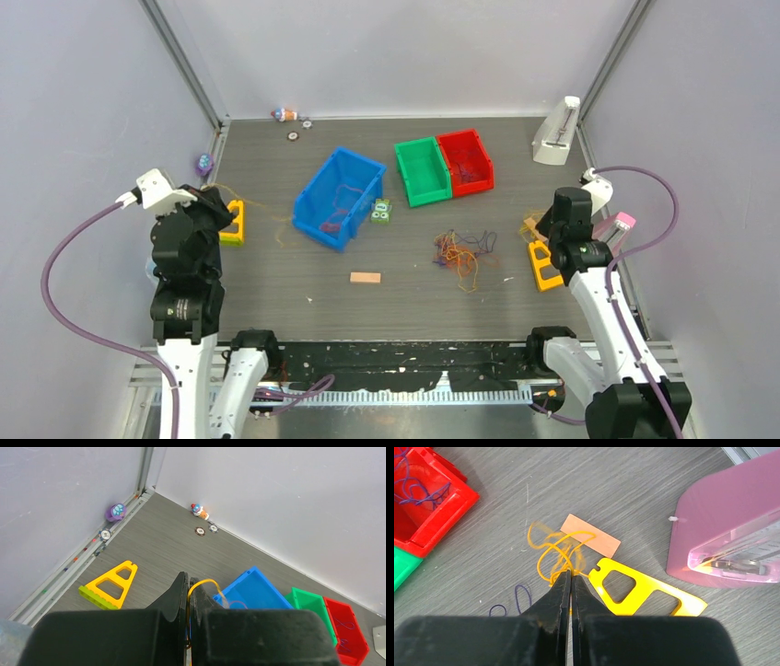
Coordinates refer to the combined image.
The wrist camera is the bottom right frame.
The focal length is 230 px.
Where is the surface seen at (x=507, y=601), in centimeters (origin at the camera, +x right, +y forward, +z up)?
(-11.0, 31.4, -6.2)

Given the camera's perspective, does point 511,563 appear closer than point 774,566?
No

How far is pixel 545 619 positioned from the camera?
78 mm

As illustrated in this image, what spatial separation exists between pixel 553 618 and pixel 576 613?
10mm

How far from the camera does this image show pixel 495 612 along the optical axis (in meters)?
0.315

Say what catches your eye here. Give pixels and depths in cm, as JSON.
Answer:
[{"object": "pink box", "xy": [733, 531], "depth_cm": 16.1}, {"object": "yellow triangle", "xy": [639, 590], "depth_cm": 27.3}, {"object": "tan block", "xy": [605, 543], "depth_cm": 28.7}]

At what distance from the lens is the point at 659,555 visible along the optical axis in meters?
0.289

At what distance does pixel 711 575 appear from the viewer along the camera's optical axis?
0.714 feet

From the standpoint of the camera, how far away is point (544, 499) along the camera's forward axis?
31.8 centimetres

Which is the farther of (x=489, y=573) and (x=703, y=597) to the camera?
(x=489, y=573)

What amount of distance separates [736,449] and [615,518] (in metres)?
0.164

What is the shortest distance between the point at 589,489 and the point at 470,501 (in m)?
0.162

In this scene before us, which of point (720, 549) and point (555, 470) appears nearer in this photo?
point (720, 549)

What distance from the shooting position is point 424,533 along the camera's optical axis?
0.969 ft

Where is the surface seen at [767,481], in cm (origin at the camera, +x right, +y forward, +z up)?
(10.2, 13.4, 4.2)

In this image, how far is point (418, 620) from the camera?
3.3 centimetres

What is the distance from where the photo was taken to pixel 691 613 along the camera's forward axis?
26.3cm

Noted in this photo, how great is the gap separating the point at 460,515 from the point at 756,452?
0.378 m
